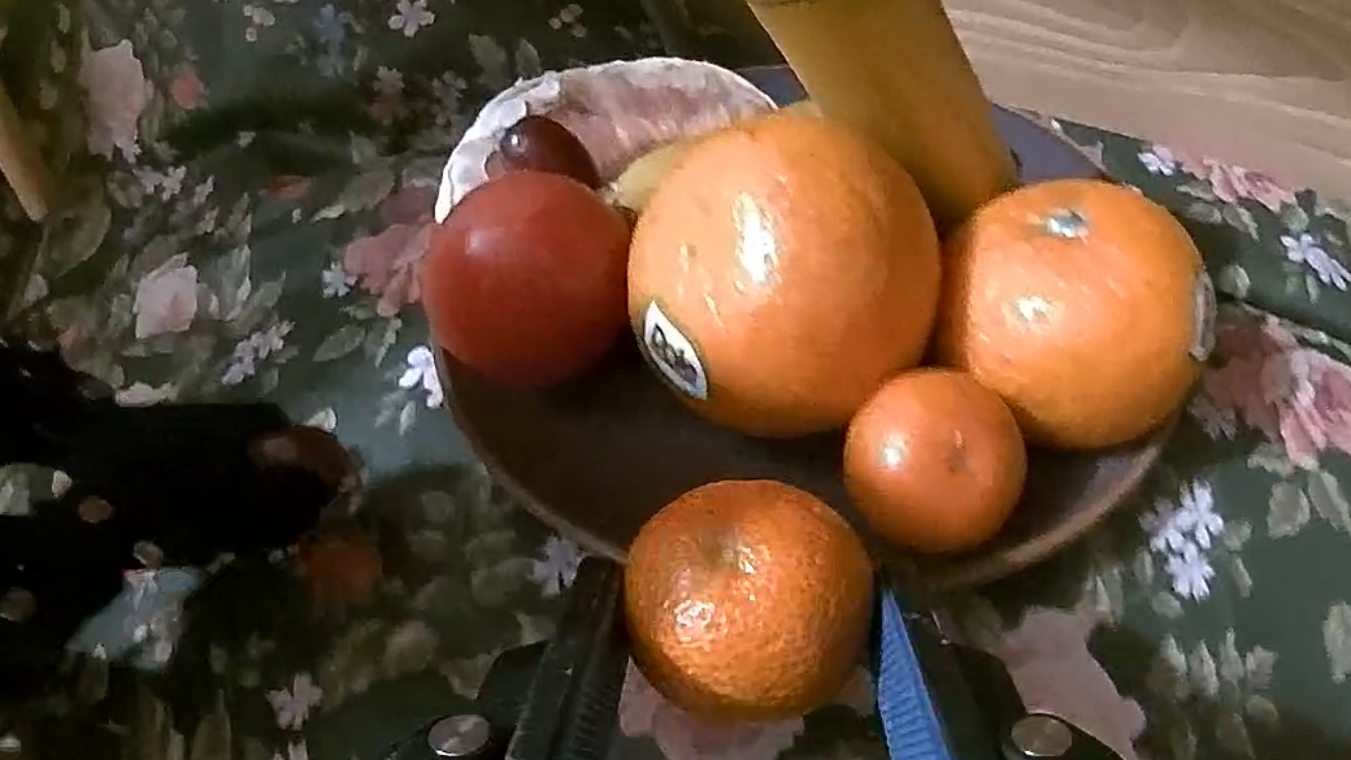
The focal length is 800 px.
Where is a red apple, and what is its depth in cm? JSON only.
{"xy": [531, 278], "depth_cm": 15.7}
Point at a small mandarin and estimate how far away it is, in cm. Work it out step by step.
Location: (934, 460)
Endpoints: (843, 450), (1027, 473)
Apparent size = sqrt((1027 - 843)^2 + (473 - 450)^2) = 185 px
Physical size ≈ 3.4 cm
Depth = focal length * physical size / apparent size = 800 * 3.4 / 185 = 14.7 cm
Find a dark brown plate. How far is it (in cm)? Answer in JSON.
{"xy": [635, 473], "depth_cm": 16.9}
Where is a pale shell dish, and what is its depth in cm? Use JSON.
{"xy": [659, 101], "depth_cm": 22.5}
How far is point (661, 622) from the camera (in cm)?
10.2
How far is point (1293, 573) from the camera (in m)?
0.149
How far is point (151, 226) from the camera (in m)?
0.264
